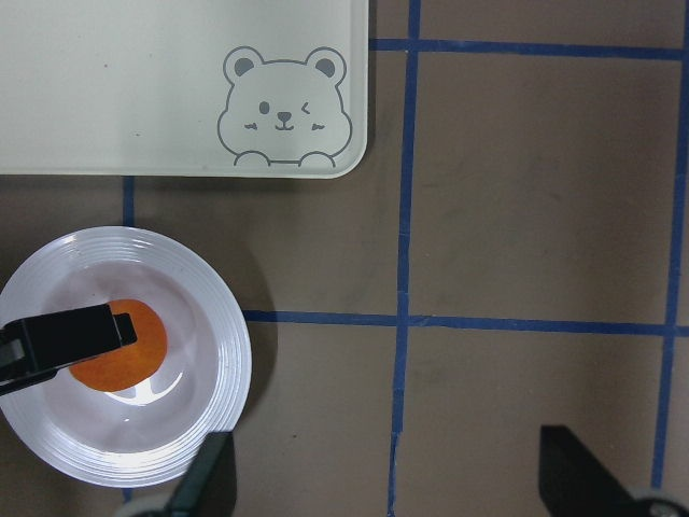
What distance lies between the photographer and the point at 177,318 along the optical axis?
44.3cm

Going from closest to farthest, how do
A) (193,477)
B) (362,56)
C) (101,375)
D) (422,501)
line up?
1. (193,477)
2. (101,375)
3. (362,56)
4. (422,501)

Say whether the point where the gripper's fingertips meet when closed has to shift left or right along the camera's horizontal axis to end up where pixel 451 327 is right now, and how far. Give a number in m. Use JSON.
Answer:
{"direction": "right", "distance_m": 0.082}

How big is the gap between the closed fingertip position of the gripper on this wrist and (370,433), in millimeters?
315

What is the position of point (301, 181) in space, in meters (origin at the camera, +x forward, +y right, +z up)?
(0.440, -0.039, 0.068)

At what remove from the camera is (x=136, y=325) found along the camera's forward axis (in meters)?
0.397

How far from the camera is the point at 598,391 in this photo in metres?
0.452

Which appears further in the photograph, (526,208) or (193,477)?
(526,208)

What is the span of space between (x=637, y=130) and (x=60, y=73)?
0.503 meters

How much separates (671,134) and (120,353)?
492 millimetres

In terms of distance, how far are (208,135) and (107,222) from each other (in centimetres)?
12.0

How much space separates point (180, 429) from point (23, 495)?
17.5cm

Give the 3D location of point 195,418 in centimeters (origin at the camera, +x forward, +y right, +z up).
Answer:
(44.0, -13.3, -14.0)

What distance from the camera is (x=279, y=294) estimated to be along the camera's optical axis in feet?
1.473

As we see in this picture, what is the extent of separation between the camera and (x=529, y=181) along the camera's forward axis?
1.437ft

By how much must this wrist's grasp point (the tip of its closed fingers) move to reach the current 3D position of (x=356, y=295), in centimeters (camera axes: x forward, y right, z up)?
(28.8, -0.3, 2.4)

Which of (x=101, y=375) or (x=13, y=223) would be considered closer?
(x=101, y=375)

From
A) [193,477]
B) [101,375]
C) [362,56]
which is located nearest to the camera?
[193,477]

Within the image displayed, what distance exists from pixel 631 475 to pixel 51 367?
48.2 centimetres

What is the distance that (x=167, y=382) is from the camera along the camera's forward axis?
45.1 cm

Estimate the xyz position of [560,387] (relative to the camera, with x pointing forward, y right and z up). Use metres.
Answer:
(0.452, 0.193, -0.116)

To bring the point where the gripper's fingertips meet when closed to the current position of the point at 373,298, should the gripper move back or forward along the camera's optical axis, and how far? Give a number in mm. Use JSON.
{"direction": "forward", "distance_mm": 288}

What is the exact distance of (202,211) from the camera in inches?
17.45

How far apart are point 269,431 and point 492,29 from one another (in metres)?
0.406

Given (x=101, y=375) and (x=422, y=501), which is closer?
(x=101, y=375)

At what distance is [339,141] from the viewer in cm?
43.5

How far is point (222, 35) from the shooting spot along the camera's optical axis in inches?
16.86
